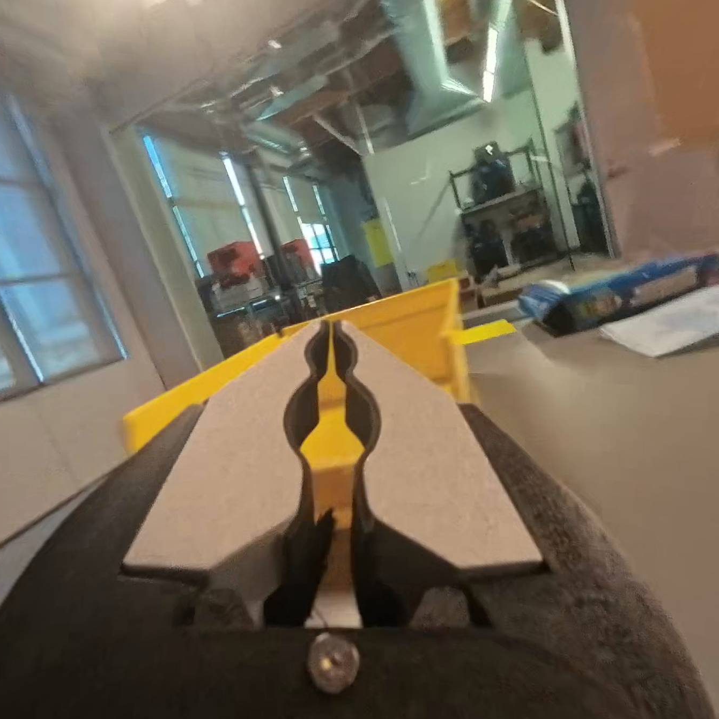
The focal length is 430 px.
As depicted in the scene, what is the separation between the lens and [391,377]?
0.106 metres

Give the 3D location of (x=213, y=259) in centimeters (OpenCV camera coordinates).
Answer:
(-145.9, -98.1, 422.7)

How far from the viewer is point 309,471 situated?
0.079 m

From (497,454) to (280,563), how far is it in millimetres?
45

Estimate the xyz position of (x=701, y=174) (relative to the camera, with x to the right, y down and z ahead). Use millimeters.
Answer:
(2690, -1450, 3600)

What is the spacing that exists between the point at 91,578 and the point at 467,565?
0.055 metres

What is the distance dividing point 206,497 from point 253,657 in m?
0.030

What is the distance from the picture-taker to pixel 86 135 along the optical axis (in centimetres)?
313.4

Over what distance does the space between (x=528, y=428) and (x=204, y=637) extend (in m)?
0.303

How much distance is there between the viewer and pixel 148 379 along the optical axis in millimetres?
3461

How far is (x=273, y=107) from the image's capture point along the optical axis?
463.9 cm

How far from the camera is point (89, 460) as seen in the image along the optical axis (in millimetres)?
2798

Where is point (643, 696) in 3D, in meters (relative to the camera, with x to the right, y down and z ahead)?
(0.033, 0.040, 0.052)

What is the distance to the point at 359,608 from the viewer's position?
0.196 meters

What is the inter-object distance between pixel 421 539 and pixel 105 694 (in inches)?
1.75

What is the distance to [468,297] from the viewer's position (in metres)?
3.280

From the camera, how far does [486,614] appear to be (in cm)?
5.9
